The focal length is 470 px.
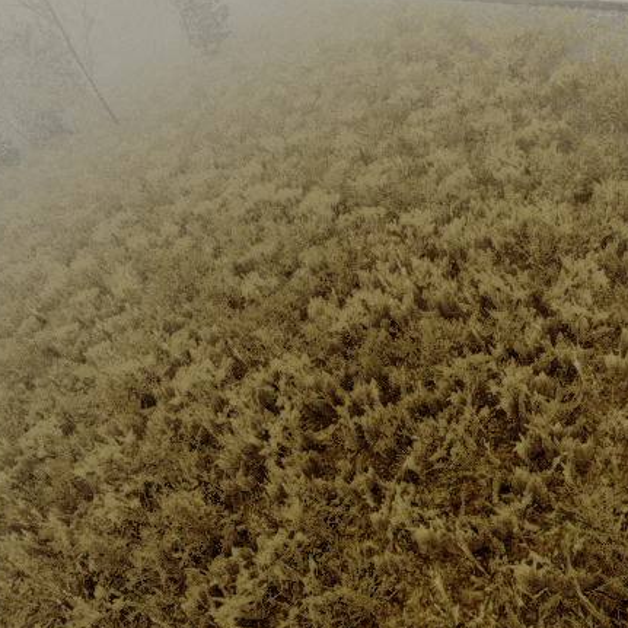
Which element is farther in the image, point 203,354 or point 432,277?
point 203,354

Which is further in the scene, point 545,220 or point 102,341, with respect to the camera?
point 102,341

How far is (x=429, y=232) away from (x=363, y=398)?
2.61 meters

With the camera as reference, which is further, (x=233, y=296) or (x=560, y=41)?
(x=560, y=41)

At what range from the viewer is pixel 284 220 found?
7914 mm

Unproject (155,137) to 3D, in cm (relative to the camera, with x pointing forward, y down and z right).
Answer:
(1445, -550, -491)

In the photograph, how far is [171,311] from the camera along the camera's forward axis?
693 cm

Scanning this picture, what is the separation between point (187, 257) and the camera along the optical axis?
804cm

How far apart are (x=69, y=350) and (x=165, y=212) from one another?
13.5 feet

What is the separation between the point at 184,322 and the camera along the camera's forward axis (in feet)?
22.5

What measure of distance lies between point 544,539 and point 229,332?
388cm

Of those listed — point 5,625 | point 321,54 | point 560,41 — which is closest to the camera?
point 5,625

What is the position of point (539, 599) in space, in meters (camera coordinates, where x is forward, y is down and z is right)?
(3.05, 1.85, 1.47)

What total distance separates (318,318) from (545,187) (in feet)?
10.9

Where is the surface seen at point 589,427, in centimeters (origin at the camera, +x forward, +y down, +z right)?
(365, 89, 218)

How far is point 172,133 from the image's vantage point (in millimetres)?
14330

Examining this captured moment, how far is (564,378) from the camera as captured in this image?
13.4 feet

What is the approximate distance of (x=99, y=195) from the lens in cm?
1306

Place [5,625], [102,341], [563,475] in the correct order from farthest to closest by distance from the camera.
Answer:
[102,341] > [5,625] > [563,475]

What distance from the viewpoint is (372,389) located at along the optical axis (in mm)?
4476

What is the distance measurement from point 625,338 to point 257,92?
47.3 ft

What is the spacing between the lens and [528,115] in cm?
713

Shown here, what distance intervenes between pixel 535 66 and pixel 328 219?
16.6 ft
